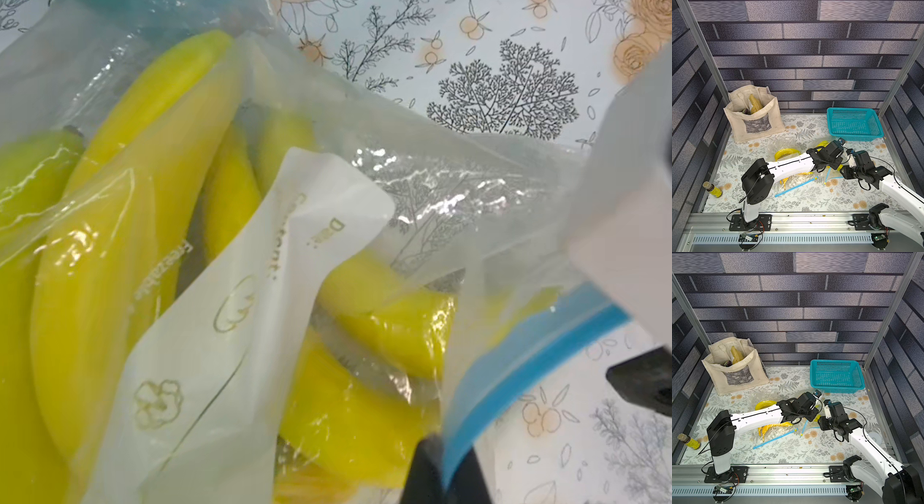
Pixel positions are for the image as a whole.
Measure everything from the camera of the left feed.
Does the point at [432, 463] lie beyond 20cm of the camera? no
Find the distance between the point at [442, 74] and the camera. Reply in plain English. About 25.6cm.
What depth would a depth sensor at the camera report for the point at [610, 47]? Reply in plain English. Depth: 24.7cm.
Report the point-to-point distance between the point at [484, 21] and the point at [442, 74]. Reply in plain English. 4.1cm
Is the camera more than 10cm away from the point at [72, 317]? yes
